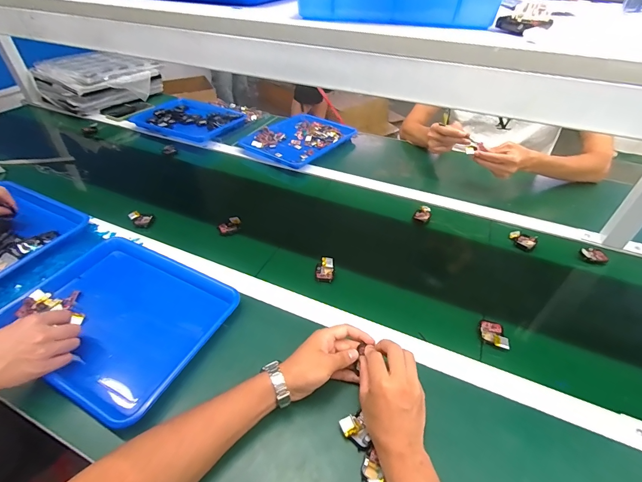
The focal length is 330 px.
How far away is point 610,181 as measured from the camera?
0.87 metres

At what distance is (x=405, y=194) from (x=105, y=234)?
0.71m

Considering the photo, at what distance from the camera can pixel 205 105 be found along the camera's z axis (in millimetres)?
1244

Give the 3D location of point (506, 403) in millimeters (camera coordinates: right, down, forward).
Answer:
(258, 226, 465)

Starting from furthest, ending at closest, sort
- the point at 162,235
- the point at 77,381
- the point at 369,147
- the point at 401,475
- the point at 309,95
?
the point at 309,95 → the point at 369,147 → the point at 162,235 → the point at 77,381 → the point at 401,475

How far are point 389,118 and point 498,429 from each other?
222.2cm

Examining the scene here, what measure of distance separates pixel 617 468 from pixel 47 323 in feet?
2.46

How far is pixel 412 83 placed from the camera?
1.061 ft

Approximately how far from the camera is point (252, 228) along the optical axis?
2.02m

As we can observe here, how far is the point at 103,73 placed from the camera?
1139mm

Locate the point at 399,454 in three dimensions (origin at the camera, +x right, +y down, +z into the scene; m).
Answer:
(0.086, 0.235, 0.367)

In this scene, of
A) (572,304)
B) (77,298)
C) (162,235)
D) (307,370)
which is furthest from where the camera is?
(572,304)

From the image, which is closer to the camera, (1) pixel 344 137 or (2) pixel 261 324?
(2) pixel 261 324

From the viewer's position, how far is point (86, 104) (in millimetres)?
1111

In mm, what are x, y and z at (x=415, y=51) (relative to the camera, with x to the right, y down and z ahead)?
(86, -172, 302)

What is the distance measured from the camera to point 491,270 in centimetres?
115.9

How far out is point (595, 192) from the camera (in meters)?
0.87

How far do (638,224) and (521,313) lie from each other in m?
0.54

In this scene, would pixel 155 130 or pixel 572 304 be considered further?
pixel 155 130

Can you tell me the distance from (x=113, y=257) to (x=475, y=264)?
3.585ft

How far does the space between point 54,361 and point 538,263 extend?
1.24 meters

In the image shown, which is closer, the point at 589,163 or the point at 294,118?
the point at 589,163

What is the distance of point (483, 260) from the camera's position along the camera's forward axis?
116.4 centimetres
